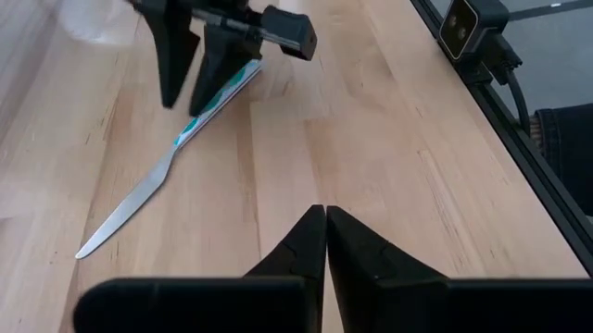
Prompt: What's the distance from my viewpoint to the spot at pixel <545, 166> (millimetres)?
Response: 220 mm

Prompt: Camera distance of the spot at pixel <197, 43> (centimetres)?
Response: 27.7 cm

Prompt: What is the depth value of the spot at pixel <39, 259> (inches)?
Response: 8.9 in

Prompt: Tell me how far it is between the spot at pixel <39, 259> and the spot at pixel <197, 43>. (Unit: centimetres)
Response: 21.8 cm

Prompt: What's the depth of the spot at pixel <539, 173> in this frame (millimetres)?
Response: 218 mm

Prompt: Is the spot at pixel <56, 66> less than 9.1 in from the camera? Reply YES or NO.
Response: NO

